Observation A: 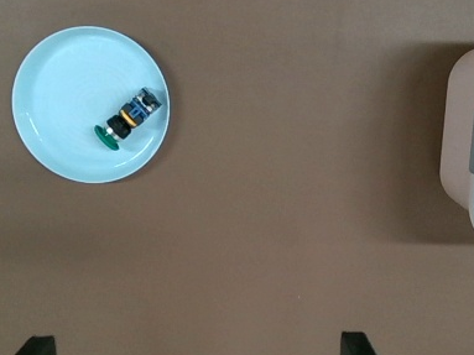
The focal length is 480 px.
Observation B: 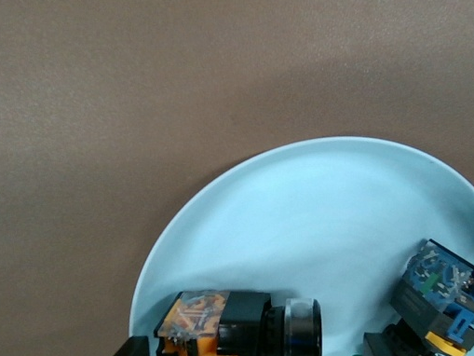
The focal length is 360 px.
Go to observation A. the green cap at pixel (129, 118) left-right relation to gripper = left
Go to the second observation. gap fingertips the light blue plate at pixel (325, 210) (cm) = 7
